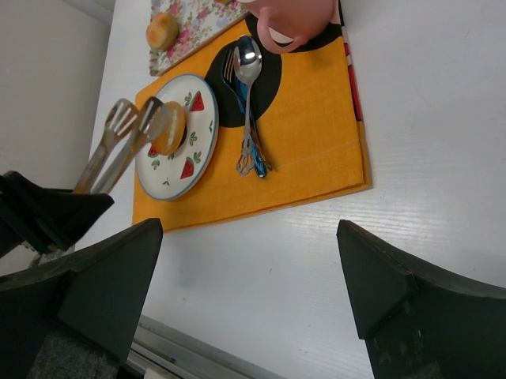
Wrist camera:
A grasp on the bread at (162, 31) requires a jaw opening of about 5.0 cm.
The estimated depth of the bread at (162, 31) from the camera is 53.9 cm.
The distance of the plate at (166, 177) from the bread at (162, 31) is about 26.0 cm.
